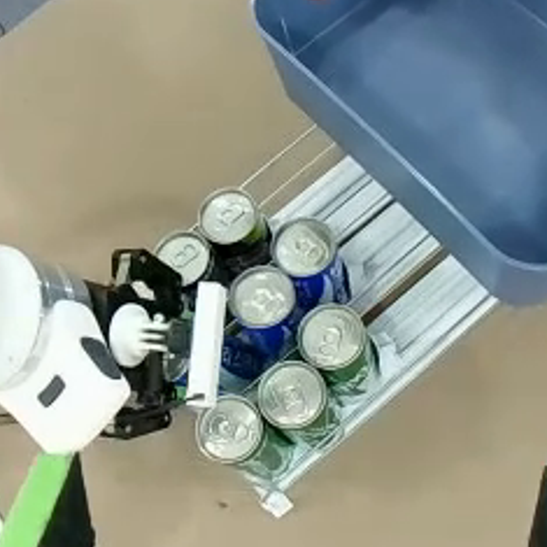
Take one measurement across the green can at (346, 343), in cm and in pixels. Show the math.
Actual size: about 4.9 cm
Edges: (316, 369), (366, 328)
Apparent size = sqrt((366 - 316)^2 + (369 - 328)^2) = 65 px
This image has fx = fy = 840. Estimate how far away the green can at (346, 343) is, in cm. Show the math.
Distance from the camera = focal length * actual size / apparent size = 840 * 4.9 / 65 = 63.3 cm
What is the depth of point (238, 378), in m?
0.692
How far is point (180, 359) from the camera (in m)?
0.516
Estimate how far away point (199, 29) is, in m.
0.937
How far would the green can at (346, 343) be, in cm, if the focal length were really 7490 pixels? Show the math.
Distance from the camera = focal length * actual size / apparent size = 7490 * 4.9 / 65 = 564.6 cm
